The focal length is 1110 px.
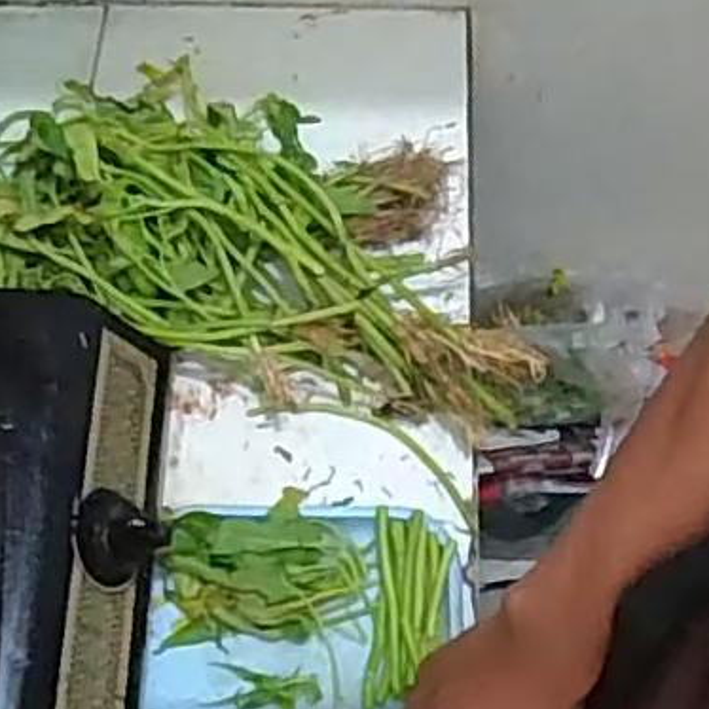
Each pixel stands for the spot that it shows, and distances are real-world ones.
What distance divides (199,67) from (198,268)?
0.772 ft

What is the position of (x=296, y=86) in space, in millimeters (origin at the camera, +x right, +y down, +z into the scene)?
(-48, -222, 910)

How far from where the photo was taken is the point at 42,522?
1.974 ft

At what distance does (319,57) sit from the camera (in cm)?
92.1

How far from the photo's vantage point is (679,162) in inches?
42.70

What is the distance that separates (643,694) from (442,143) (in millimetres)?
484

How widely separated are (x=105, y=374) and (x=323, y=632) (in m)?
0.20

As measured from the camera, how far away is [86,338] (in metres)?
0.66

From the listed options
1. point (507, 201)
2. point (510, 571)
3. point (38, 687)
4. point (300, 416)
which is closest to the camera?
point (38, 687)

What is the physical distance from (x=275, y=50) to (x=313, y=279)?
0.27 metres

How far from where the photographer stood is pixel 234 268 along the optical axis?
738 mm

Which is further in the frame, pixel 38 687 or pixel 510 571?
pixel 510 571

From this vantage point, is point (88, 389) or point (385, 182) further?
point (385, 182)

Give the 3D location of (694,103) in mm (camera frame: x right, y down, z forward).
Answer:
(311, -230, 1021)

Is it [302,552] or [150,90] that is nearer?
[302,552]

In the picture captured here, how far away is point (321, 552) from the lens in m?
0.69

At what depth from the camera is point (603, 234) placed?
1.17m

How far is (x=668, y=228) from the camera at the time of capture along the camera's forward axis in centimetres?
115.9

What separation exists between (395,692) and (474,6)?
56.6cm

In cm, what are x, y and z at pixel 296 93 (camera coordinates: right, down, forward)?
(-4.8, -21.5, 91.0)

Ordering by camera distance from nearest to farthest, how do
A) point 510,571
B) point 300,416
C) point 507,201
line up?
point 300,416 < point 507,201 < point 510,571

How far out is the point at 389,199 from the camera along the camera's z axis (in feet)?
2.58

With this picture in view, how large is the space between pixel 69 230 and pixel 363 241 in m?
0.20
